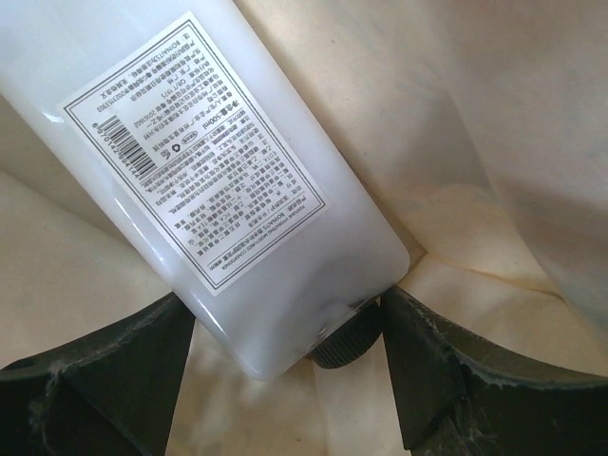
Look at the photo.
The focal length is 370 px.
Say whether pixel (39,217) is located less than 40 centimetres from the camera that shot this. Yes
Quick one: depth of pixel (349,331)? (in cm) 13.2
Guess how far pixel (481,347) is from the lens. (in cm) 8.3
i need the depth for pixel (464,362)
(in cm) 7.3
depth of pixel (47,395)
(in cm) 6.1
Find the real distance, not the image one, between pixel (349,331) and pixel (197,311). (in cm) 5.3
What is the distance between the camera and pixel (197,311)? (in cm) 11.5
Say how far pixel (464,362) is from pixel (481,347). (in cm) 1.3
